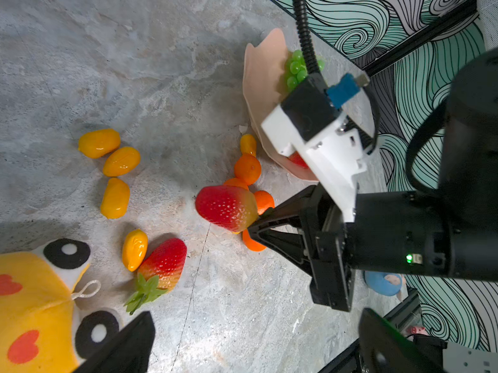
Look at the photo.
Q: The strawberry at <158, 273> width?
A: 0.039 meters
